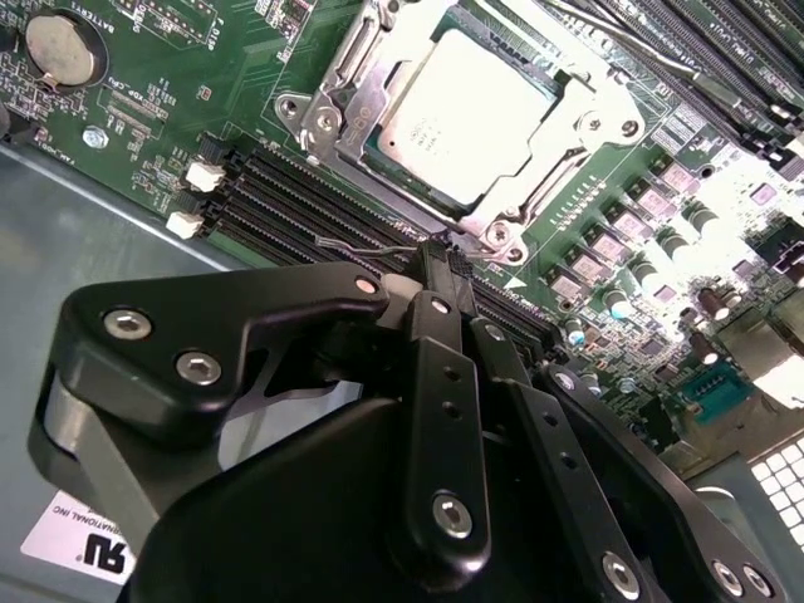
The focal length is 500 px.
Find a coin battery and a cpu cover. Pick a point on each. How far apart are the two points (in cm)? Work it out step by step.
Coin battery: pixel (63, 48), depth ≈ 14.9 cm
Cpu cover: pixel (342, 78), depth ≈ 14.9 cm
Difference in the image plane ≈ 8.5 cm
Depth difference = 14.9 - 14.9 = 0.0 cm
Total distance = √(difference in the image plane² + depth difference²) = √(8.5² + 0.0²) = 8.5 cm
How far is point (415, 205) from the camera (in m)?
0.172
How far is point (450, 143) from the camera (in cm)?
15.6
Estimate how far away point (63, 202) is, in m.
0.167
